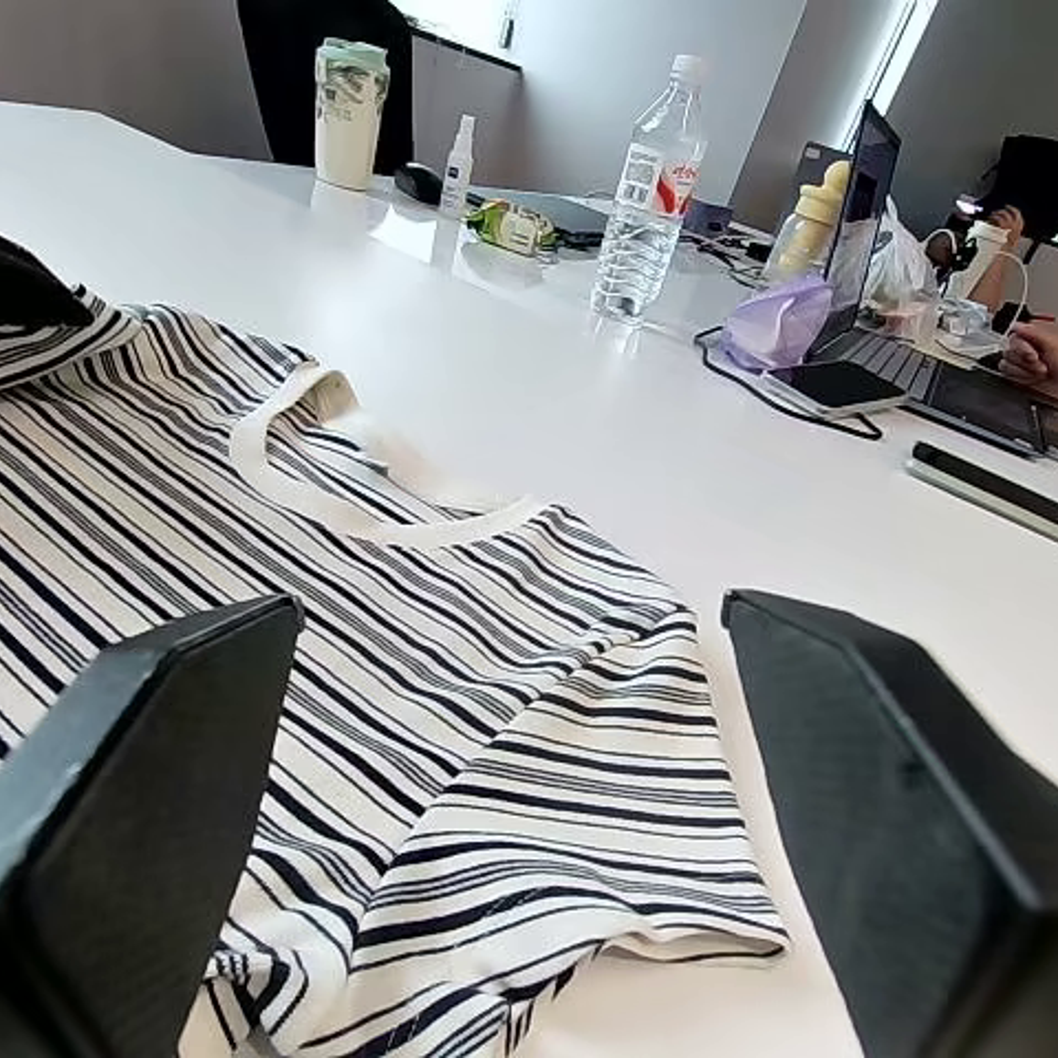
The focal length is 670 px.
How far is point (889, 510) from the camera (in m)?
0.49
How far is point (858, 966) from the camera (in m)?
0.07
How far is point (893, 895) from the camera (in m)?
0.06
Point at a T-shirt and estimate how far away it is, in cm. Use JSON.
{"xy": [497, 805], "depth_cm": 19.5}
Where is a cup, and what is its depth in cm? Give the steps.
Location: (351, 71)
Endpoints: (316, 114), (380, 114)
Span in pixels = 380 − 316 = 64 px
Physical span ≈ 8.0 cm
Distance = focal length × physical span ÷ span in pixels = 670 × 8.0 ÷ 64 = 83.8 cm
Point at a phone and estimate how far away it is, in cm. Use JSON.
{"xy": [937, 468], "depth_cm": 54.6}
